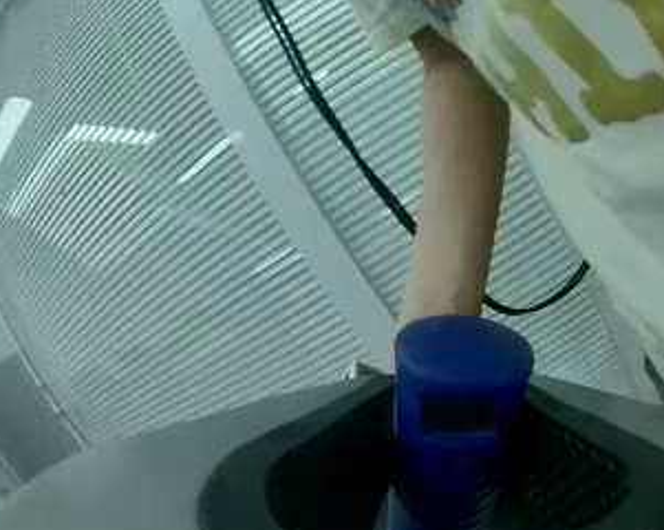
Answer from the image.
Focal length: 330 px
The range from the camera to the spot at pixel x=219, y=51 is 687 mm.
The spot at pixel x=254, y=133 has a depth from the camera of 719 mm.
The estimated distance from the spot at pixel x=254, y=133 to the spot at pixel x=314, y=316 is 436 mm.
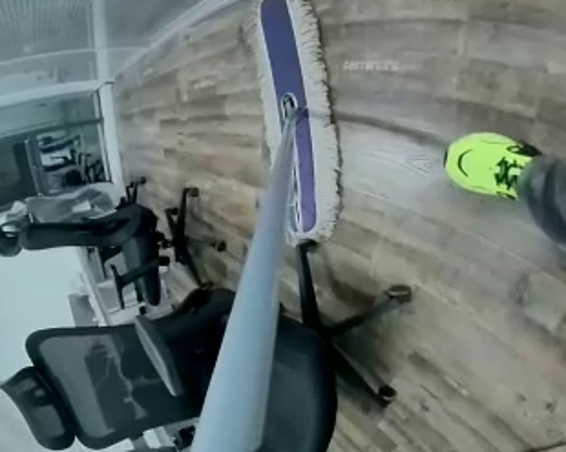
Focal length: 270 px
The range from the camera to the spot at pixel x=364, y=287 is 1024 mm.
The spot at pixel x=192, y=119 has a depth from the camera of 1710 mm.
The estimated distance from the spot at pixel x=327, y=301 to the spot at pixel x=364, y=287 is 206 mm.
